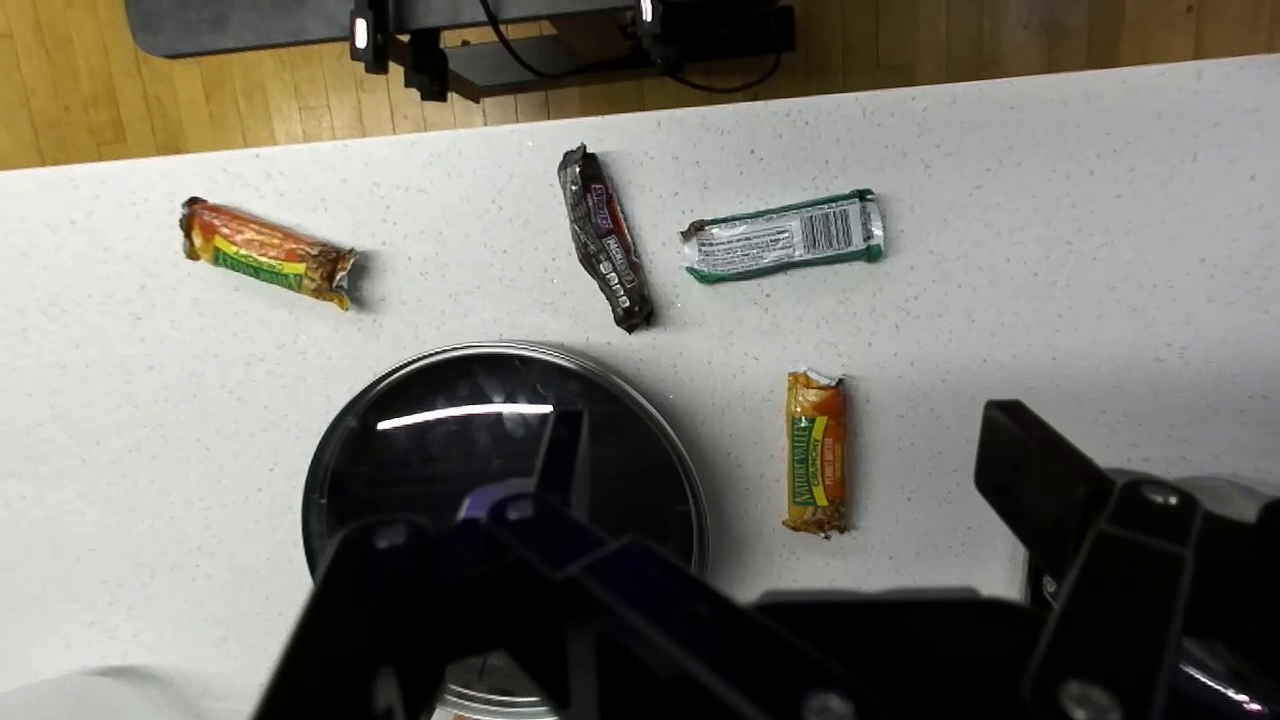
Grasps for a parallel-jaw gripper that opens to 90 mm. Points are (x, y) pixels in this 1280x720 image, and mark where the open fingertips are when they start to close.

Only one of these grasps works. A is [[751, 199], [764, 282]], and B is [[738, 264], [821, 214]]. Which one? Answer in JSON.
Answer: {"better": "A", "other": "too_narrow"}

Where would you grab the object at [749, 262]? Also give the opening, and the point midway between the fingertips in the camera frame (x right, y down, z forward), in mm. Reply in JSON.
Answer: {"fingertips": [[774, 191], [783, 286]], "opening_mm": 64, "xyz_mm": [89, -76, 493]}

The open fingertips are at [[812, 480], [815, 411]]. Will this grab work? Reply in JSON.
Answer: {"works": false, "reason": "too_narrow"}

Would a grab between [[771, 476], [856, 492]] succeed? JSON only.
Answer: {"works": true}

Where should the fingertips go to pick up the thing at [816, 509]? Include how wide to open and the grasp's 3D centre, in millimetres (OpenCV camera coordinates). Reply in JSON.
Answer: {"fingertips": [[772, 451], [855, 453]], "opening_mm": 59, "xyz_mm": [120, 72, 524]}

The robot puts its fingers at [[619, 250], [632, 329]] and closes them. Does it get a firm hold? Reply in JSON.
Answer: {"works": false, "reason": "finger_hits_object"}

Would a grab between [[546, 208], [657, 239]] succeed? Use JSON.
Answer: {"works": true}

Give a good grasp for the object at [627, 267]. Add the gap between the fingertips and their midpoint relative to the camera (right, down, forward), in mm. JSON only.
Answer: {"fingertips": [[566, 260], [644, 229]], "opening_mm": 58, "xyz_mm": [-29, -73, 500]}

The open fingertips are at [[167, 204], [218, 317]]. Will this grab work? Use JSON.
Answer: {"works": false, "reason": "slips"}

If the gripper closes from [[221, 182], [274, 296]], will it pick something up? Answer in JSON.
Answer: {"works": true}

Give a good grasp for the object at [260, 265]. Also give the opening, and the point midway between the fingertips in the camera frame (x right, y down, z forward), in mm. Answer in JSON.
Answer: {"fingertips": [[269, 290], [285, 210]], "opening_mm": 59, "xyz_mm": [-262, -71, 518]}

